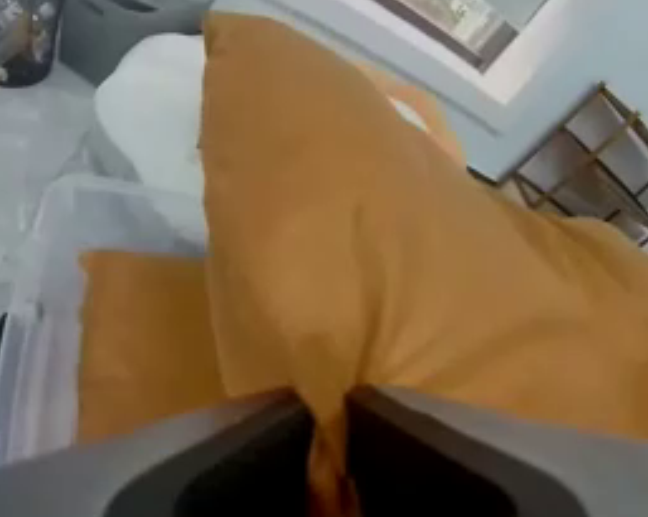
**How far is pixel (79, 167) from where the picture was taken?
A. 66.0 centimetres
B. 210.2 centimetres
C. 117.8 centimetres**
A.

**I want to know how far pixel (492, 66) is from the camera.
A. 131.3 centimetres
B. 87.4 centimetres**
A.

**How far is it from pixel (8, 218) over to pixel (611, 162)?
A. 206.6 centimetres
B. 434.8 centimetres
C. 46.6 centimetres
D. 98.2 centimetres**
A.

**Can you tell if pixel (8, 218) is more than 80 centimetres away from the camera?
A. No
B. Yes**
A.

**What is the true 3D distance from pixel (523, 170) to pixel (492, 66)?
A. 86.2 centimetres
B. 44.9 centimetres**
B.

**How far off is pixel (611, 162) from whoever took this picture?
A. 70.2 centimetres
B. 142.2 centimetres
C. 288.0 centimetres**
B.

